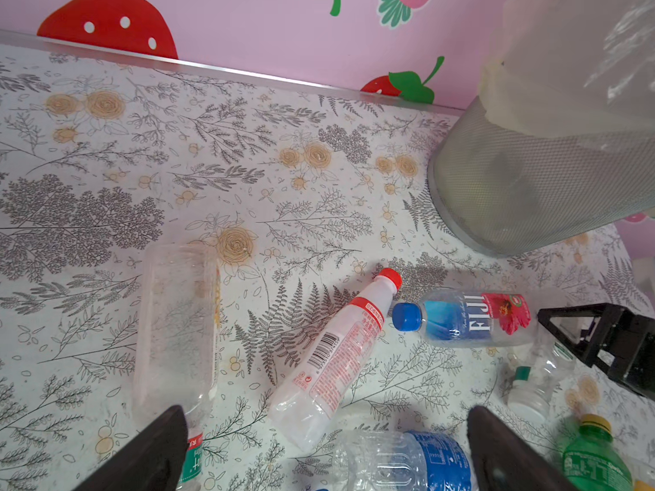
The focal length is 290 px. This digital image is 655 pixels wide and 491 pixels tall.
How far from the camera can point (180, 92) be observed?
386 mm

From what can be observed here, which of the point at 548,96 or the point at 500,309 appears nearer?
the point at 548,96

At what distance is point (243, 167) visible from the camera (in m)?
0.372

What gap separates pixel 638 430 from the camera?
397mm

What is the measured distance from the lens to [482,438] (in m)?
0.084

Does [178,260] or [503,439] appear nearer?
[503,439]

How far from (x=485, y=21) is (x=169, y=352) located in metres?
0.579

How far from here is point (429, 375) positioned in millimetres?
343

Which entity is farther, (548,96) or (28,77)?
(28,77)

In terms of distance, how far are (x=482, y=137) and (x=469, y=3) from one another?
20.4 centimetres

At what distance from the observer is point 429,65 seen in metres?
0.479

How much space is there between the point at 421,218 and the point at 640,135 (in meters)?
0.230

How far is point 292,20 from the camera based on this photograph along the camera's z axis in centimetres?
39.6

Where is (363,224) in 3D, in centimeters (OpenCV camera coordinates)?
(4.9, -2.6, 39.2)

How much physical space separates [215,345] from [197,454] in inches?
3.52

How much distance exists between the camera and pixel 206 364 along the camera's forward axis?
11.21 inches

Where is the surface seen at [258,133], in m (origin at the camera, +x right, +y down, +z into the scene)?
(-0.094, -0.142, 0.397)
